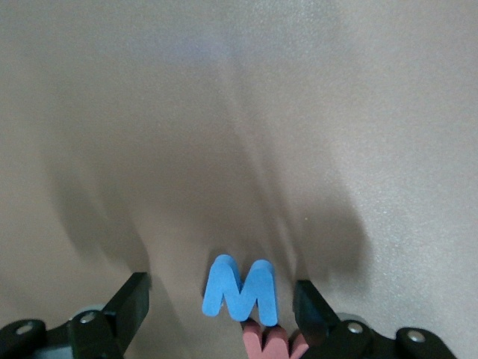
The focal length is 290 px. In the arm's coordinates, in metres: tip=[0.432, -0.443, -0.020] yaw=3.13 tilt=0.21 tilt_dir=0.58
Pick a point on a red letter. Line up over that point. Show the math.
Red letter: at (272, 343)
Going straight down, the gripper lands at: (223, 292)
Gap right in the image ≈ 0.029 m
Gap up in the image ≈ -0.015 m
Image right, in the arm's axes = (cos(yaw), sin(yaw)) = (cos(3.13), sin(3.13)) = (-1.000, 0.012)
Image up, in the arm's axes = (-sin(yaw), cos(yaw)) = (-0.012, -1.000)
Move = gap right * image right + gap up * image up = 0.029 * (-1.000, 0.012) + (-0.015) * (-0.012, -1.000) = (-0.029, 0.015) m
New position = tip + move = (0.432, -0.443) + (-0.029, 0.015) = (0.403, -0.428) m
Length of the move = sqrt((-0.029)^2 + 0.015^2) = 0.033 m
Lined up before moving (within 0.02 m)? 0.033 >= 0.02, so no
